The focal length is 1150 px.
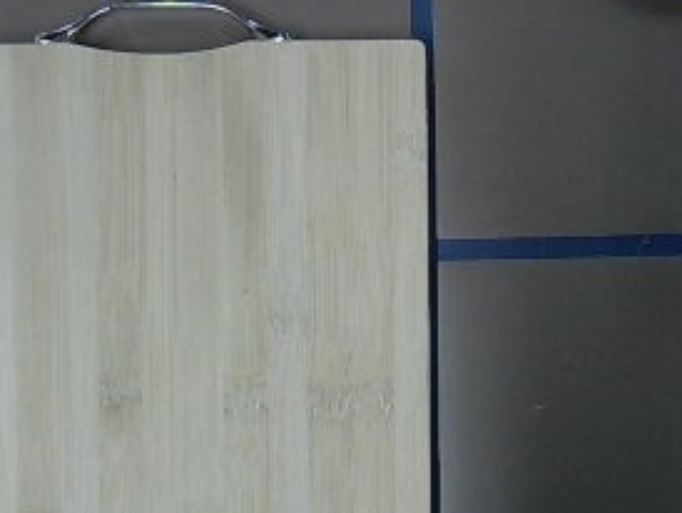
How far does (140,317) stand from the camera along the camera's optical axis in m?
0.532

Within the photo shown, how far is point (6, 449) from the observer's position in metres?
0.540

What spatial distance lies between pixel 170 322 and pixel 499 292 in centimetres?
15.0

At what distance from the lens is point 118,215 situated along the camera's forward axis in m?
0.533

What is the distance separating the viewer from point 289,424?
0.527 m

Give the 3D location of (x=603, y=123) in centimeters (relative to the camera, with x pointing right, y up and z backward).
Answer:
(12.0, 6.1, -52.1)

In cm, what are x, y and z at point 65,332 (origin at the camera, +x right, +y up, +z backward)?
(-12.5, -3.5, -53.6)

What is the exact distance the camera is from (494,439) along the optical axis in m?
0.527

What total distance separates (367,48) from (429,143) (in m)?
0.051

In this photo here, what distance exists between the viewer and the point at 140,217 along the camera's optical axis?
1.745 feet

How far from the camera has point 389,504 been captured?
1.719ft

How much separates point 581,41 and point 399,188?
0.106 metres

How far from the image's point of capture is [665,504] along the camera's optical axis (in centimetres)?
51.9

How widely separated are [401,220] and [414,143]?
35 millimetres

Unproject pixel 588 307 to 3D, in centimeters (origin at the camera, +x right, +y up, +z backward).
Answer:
(11.3, -2.3, -52.2)

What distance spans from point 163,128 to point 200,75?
2.9 centimetres

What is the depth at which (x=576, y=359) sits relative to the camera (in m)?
0.523

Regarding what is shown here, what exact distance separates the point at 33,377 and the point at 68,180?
91 mm
